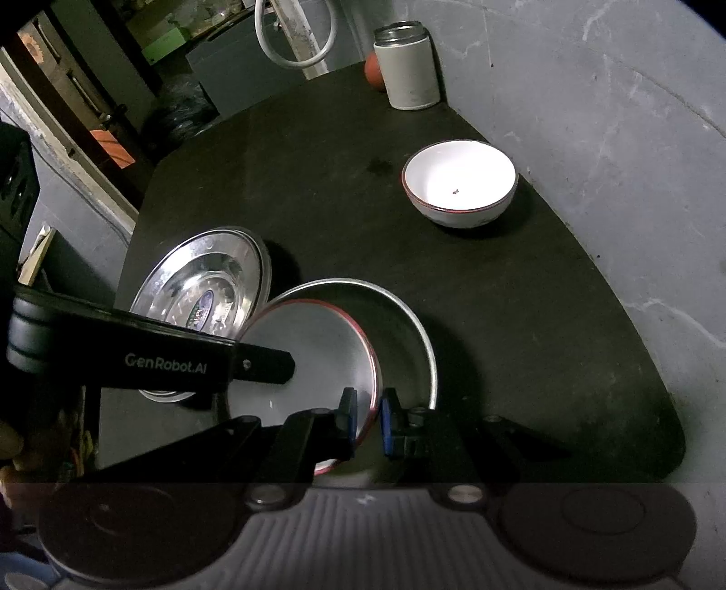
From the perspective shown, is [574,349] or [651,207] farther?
[574,349]

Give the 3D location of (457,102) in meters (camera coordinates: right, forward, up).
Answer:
(0.104, 0.345, 0.263)

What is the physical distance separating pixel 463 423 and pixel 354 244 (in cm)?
17.2

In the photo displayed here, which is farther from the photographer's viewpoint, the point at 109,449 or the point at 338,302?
the point at 109,449

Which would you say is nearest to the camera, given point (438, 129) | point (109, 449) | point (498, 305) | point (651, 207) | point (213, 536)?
point (213, 536)

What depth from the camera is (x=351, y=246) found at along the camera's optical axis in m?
0.286

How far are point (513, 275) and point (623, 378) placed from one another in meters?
0.111

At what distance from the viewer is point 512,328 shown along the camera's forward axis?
21.5 cm

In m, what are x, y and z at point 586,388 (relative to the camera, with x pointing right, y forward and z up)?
(0.137, 0.181, -0.046)

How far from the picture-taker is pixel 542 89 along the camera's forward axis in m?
0.185

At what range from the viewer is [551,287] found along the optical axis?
22.0cm

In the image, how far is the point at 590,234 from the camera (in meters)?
0.217

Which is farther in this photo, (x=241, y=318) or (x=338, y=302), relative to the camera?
(x=241, y=318)

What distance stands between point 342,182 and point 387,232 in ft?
0.313

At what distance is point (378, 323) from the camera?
0.189 m

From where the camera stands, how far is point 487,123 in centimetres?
30.0

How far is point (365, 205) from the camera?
12.09 inches

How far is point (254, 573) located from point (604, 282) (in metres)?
0.266

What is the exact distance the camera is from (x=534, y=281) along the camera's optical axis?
0.226 m

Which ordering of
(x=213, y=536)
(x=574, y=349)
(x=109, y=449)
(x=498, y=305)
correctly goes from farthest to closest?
(x=109, y=449) → (x=498, y=305) → (x=574, y=349) → (x=213, y=536)

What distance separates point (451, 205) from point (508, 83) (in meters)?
0.128

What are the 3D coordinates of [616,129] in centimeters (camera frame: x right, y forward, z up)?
(14.4, 13.7, 11.0)

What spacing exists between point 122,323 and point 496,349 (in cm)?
20.5
